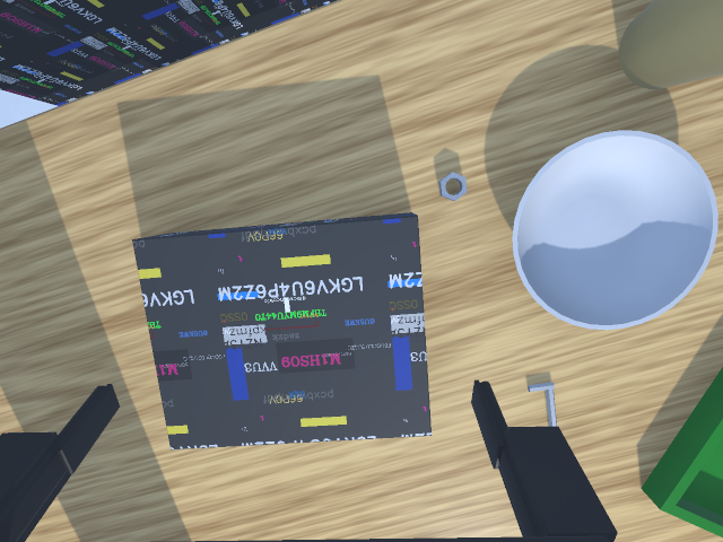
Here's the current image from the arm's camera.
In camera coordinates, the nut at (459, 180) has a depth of 26.4 cm.
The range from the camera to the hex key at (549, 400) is 29.1 cm.
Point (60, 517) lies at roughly 33.1 cm from the camera.
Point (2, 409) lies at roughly 31.6 cm from the camera.
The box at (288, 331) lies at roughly 24.6 cm from the camera.
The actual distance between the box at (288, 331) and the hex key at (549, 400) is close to 19.1 cm.
